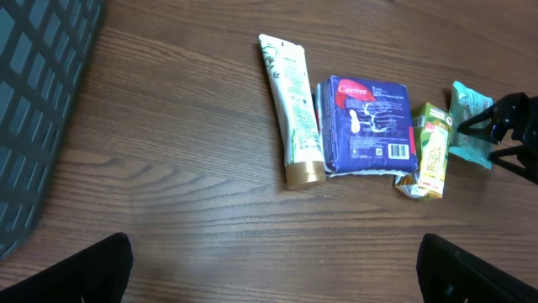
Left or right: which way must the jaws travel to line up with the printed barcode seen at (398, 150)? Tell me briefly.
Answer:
The printed barcode seen at (398, 150)? right.
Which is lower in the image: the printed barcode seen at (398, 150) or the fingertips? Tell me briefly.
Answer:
In the image, the fingertips appear lower than the printed barcode seen at (398, 150).
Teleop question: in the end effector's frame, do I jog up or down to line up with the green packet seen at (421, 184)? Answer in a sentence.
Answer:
It's down.
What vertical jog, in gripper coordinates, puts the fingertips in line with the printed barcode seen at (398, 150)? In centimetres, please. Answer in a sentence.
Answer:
The gripper should go 8.0 cm down.
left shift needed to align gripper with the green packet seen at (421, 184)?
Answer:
no
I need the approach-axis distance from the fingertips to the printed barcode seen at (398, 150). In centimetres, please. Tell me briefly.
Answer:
Something like 24.5 cm.
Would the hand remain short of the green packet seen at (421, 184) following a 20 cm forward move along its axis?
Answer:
yes
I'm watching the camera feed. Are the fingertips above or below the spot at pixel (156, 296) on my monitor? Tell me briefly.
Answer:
In the picture, the fingertips are above the spot at pixel (156, 296).
